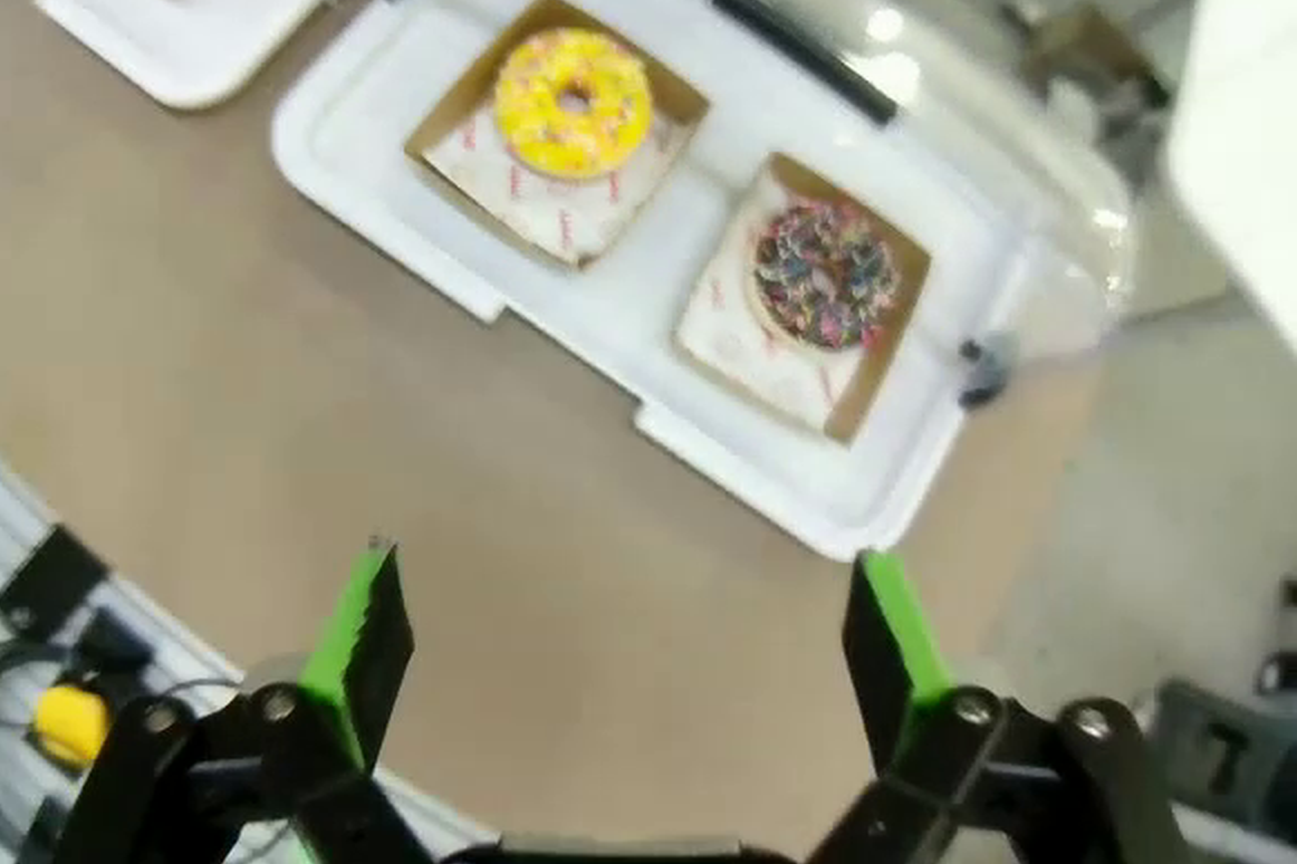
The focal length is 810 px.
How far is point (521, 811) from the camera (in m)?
0.436
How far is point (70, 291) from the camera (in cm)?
43.6
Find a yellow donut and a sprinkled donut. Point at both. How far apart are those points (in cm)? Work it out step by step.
Yellow donut: at (570, 94), depth ≈ 47.2 cm
Sprinkled donut: at (822, 273), depth ≈ 46.5 cm
Offset in the image plane ≈ 18.5 cm
Depth offset = 47.2 - 46.5 = 0.7 cm
Distance = sqrt(offset in the image plane^2 + depth offset^2) = sqrt(18.5^2 + 0.7^2) = 18.5 cm
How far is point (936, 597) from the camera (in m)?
0.493
